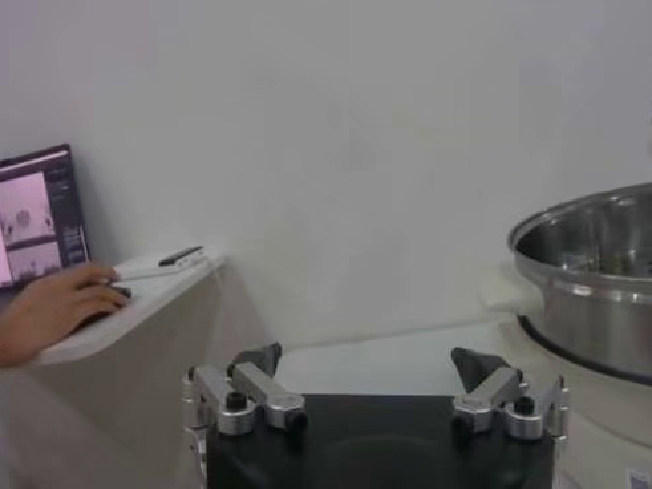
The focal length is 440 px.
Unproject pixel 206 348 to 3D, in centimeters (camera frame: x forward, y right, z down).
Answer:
(88.5, -23.8, 20.8)

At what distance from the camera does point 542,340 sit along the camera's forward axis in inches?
13.71

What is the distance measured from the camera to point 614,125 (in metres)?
0.626

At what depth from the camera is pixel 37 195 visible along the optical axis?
873 millimetres

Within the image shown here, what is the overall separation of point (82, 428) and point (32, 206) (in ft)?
1.652

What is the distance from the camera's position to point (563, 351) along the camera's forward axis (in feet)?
1.061

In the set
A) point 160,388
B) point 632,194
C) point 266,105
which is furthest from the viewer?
point 160,388

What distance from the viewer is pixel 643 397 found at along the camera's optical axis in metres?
0.282

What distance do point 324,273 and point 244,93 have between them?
33.9cm

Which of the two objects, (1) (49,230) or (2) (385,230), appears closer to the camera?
(2) (385,230)

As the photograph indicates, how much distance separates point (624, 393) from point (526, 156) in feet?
1.508

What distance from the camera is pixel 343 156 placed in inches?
29.14

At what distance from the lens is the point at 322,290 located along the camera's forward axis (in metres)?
0.801

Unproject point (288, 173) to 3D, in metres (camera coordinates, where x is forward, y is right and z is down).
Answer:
(0.771, -0.064, -0.123)

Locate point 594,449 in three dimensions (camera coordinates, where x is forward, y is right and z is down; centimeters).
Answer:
(33.6, 21.6, 16.5)

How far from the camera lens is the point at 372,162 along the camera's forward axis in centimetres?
73.1

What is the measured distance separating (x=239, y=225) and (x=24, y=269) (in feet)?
1.477

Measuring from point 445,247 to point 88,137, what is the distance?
697 millimetres

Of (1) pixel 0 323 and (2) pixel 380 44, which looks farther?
(2) pixel 380 44

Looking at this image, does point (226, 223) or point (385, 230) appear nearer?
point (385, 230)

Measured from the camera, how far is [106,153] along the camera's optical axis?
0.853 meters

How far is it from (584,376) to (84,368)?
0.983 m

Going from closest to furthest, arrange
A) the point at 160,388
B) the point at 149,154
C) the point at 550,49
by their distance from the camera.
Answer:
the point at 550,49 → the point at 149,154 → the point at 160,388
